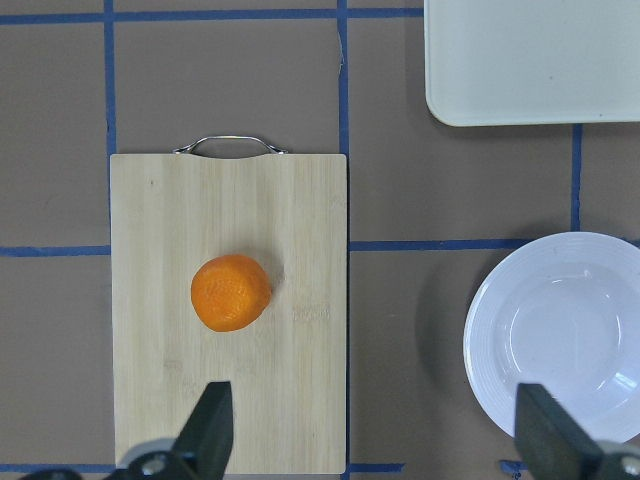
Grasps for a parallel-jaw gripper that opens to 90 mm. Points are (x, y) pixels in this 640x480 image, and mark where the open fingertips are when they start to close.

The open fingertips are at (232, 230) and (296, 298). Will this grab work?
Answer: No

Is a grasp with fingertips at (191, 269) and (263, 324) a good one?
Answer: Yes

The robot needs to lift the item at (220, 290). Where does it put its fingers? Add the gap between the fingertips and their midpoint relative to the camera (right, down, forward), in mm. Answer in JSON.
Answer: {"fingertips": [[203, 253], [262, 325]], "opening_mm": 90, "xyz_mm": [-89, 49, 449]}

